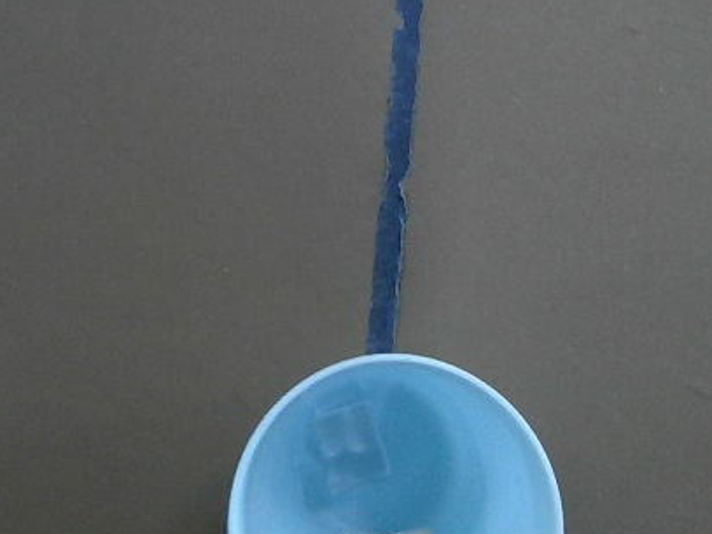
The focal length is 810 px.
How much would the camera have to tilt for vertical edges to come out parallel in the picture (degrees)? 87 degrees.
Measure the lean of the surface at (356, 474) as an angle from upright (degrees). 89 degrees.
